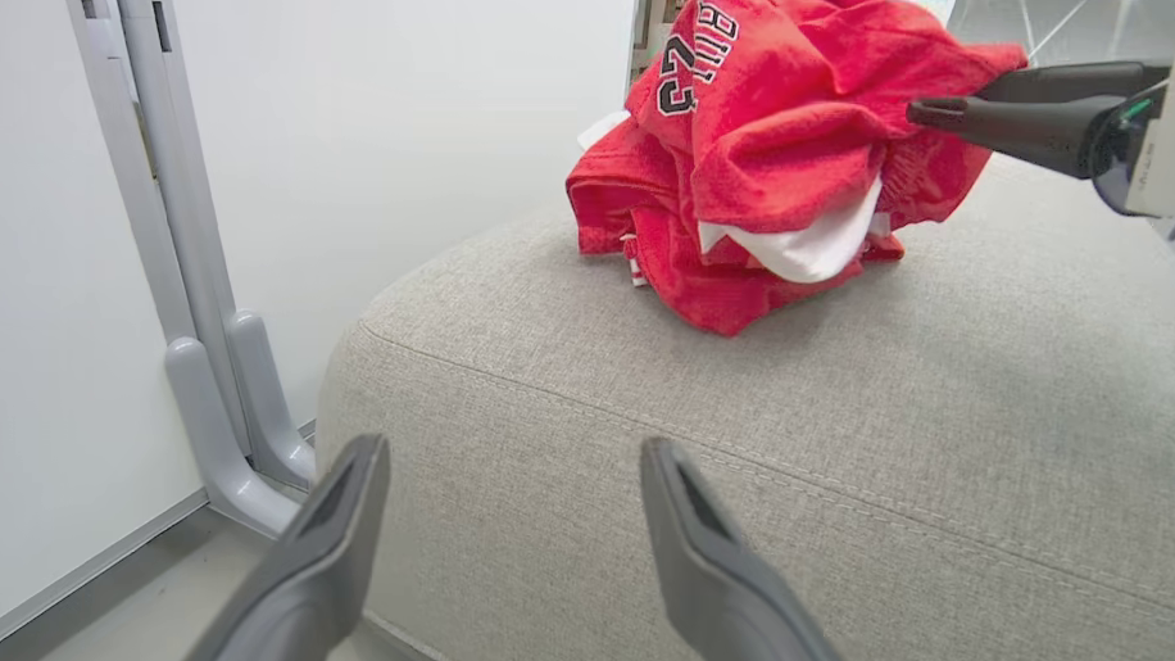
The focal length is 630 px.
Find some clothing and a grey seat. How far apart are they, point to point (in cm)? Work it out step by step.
Clothing: pixel (766, 121), depth ≈ 25.4 cm
Grey seat: pixel (894, 403), depth ≈ 27.7 cm
Gap across the image ≈ 13.3 cm
Depth gap = 27.7 - 25.4 = 2.3 cm
Total distance = √(gap across the image² + depth gap²) = √(13.3² + 2.3²) = 13.5 cm
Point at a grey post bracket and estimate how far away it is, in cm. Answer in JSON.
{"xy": [187, 236], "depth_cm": 54.6}
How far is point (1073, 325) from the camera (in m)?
0.32
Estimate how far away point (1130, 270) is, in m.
0.38
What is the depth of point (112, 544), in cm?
56.4
